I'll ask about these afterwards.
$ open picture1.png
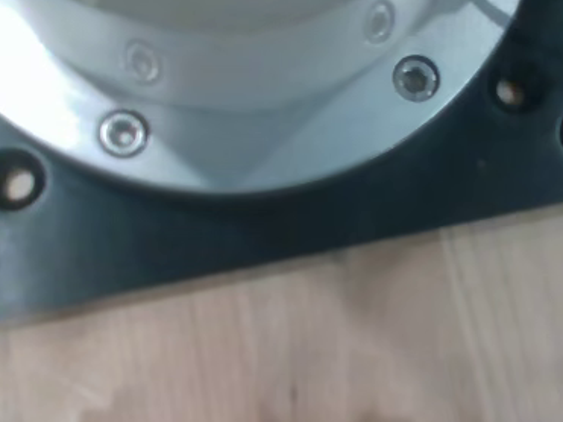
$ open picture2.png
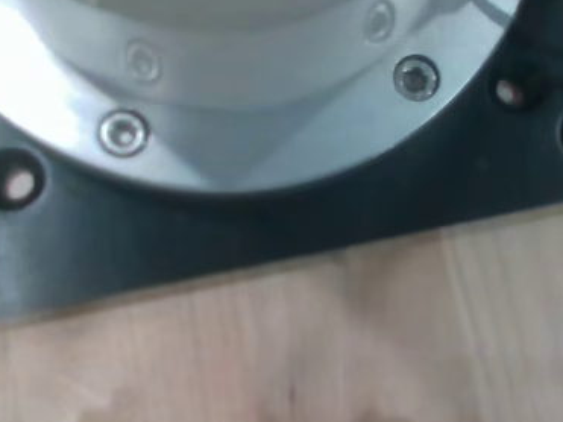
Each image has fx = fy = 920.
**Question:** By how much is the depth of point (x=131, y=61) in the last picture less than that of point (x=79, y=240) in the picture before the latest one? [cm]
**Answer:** 6.5 centimeters

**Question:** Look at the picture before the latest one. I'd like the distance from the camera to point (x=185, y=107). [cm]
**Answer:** approx. 12.9 centimeters

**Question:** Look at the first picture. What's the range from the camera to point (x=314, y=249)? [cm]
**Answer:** approx. 16.0 centimeters

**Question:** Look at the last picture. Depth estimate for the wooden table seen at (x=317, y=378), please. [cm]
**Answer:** approx. 18.0 centimeters

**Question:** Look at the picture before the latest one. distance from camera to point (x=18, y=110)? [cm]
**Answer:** approx. 16.4 centimeters

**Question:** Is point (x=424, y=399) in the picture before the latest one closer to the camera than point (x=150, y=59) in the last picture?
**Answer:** no

